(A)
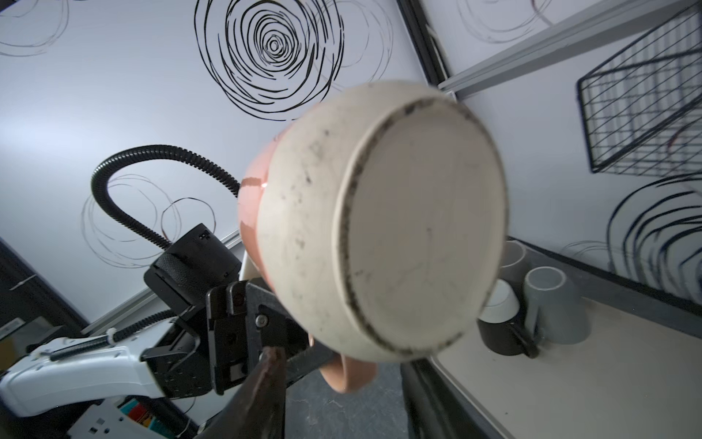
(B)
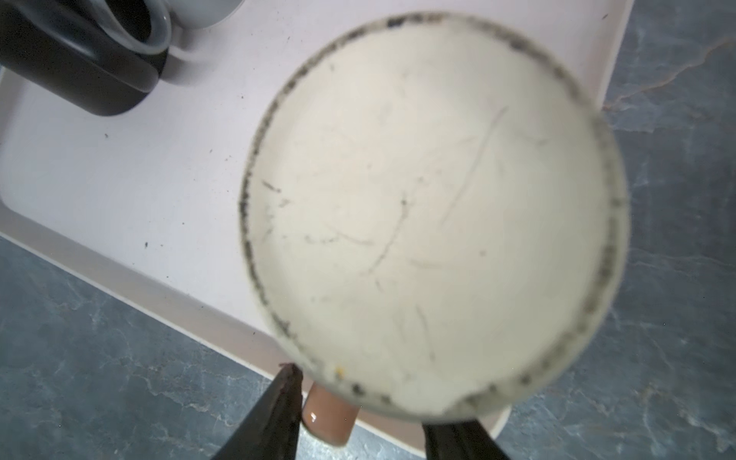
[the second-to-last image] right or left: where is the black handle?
right
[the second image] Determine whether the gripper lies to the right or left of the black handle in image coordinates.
right
